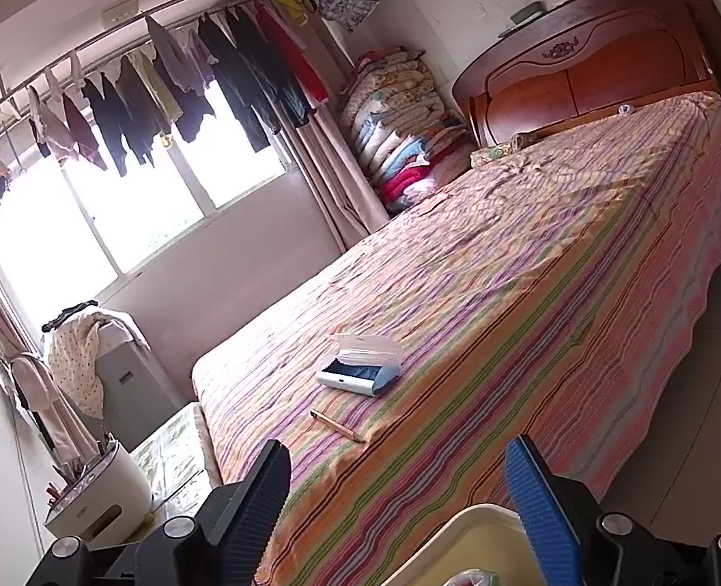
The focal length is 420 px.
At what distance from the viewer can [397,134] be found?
99.19 inches

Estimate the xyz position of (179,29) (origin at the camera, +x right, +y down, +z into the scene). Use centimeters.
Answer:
(-119.1, -172.3, 214.2)

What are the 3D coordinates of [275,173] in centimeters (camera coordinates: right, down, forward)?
(-64.5, -90.0, 303.8)

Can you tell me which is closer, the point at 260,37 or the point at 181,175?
the point at 260,37

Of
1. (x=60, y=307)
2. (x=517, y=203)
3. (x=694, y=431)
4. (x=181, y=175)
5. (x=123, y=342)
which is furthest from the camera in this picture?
(x=181, y=175)

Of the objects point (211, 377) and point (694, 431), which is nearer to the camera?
point (694, 431)

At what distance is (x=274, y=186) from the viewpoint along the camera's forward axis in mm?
2984

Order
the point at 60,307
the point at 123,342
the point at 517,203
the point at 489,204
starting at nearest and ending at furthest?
the point at 517,203 → the point at 489,204 → the point at 123,342 → the point at 60,307

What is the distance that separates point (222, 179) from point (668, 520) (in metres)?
3.10

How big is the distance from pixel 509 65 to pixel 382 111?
85.8cm

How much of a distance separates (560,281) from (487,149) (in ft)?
5.93

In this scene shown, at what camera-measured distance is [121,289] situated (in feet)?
8.22

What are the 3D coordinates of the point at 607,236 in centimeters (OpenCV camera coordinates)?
(40.5, -10.3, 60.8)

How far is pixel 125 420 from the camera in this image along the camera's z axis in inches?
76.78

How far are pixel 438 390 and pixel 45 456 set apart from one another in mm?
1768

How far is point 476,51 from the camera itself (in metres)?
2.17

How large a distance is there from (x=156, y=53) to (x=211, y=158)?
99.4cm

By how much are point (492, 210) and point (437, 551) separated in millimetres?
985

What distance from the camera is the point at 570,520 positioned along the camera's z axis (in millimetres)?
70

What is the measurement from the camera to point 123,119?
2035mm

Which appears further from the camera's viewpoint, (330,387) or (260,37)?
(260,37)

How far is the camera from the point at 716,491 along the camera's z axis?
45.3cm

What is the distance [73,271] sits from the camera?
2357mm
